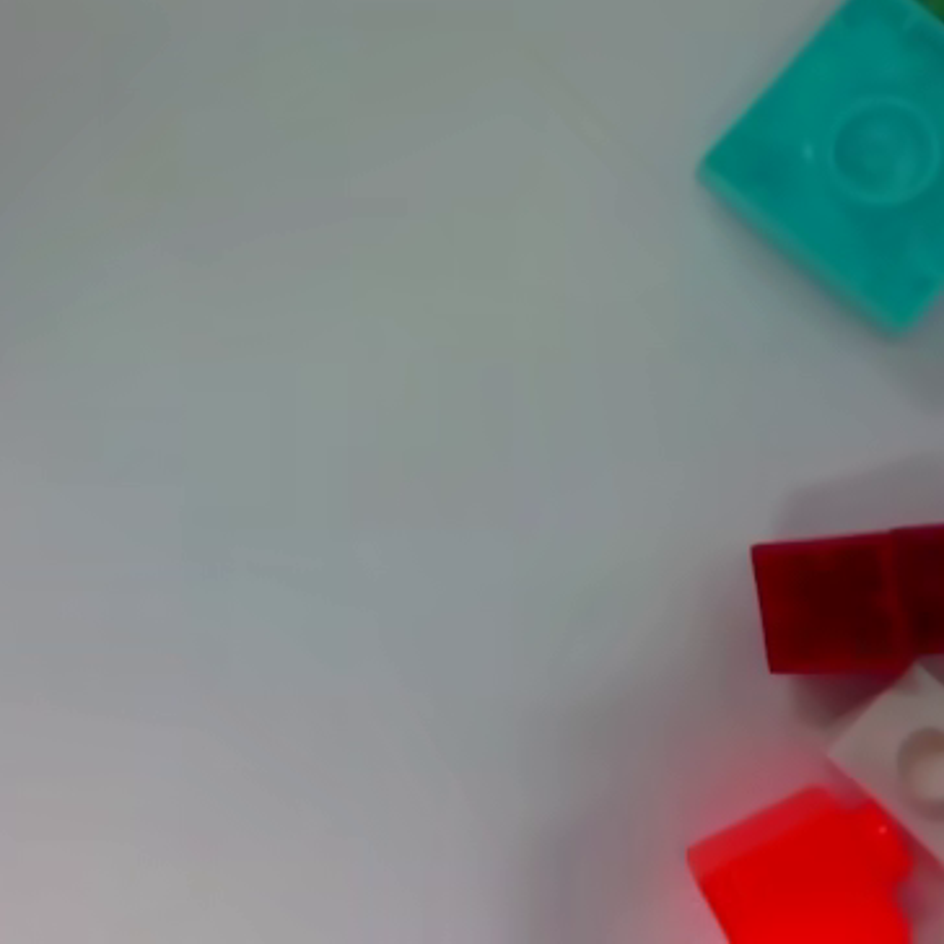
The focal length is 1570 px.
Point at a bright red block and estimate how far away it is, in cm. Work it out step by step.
Location: (805, 875)
Edge pixels: (688, 863), (911, 863)
Size in the image = 911 - 688 = 223 px
True size ≈ 2.5 cm
Distance = focal length * true size / size in the image = 1570 * 2.5 / 223 = 17.6 cm
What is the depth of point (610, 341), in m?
0.20
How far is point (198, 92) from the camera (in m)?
0.21
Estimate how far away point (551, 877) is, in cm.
19.5
